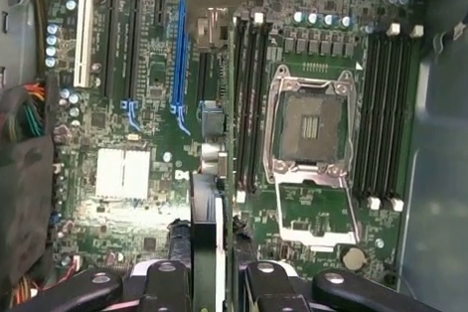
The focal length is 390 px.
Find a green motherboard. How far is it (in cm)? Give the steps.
Position in the image: (334, 17)
Edge pixels: (61, 98), (411, 110)
Span in the image = √((411 − 61)² + (110 − 98)²) = 350 px
True span ≈ 30.2 cm
Distance = focal length × true span ÷ span in the image = 390 × 30.2 ÷ 350 = 33.7 cm
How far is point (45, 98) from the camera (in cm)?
31.0
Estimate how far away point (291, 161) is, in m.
0.34
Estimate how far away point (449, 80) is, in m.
0.30
